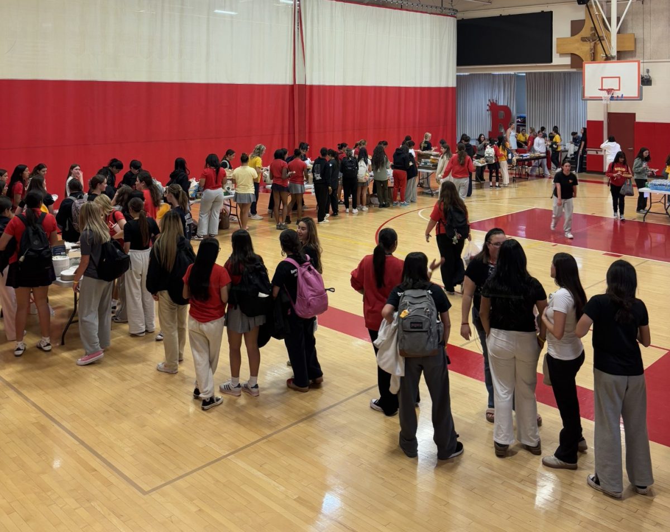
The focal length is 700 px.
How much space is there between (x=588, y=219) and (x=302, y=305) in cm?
1043

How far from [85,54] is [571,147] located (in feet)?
50.5

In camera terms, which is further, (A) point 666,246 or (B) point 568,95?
(B) point 568,95

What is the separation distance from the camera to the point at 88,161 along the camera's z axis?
1536 cm

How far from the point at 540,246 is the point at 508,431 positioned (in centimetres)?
760

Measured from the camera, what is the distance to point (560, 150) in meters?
22.5

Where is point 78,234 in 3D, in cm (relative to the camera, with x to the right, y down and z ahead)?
(-310, -38, 848)

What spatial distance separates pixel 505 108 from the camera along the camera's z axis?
28203 mm

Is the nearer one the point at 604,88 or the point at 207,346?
the point at 207,346

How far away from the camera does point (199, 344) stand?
5.93 m

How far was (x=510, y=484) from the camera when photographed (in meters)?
4.85

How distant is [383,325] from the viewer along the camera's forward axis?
16.4 feet

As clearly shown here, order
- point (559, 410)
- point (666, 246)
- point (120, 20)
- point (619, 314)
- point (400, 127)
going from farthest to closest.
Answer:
1. point (400, 127)
2. point (120, 20)
3. point (666, 246)
4. point (559, 410)
5. point (619, 314)

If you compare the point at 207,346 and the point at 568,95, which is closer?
the point at 207,346

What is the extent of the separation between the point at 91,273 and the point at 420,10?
1876cm

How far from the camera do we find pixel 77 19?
14.6 m

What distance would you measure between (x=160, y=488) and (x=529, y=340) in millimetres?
2748

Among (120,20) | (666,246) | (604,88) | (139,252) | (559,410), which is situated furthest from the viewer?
(604,88)

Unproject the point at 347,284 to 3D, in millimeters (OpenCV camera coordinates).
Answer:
(170, 264, 9938)

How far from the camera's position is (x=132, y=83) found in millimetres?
15820

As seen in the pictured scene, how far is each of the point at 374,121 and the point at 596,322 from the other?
18.2 m

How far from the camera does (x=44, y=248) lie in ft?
22.8

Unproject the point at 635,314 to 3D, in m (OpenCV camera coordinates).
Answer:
(1.87, 0.30, 4.37)
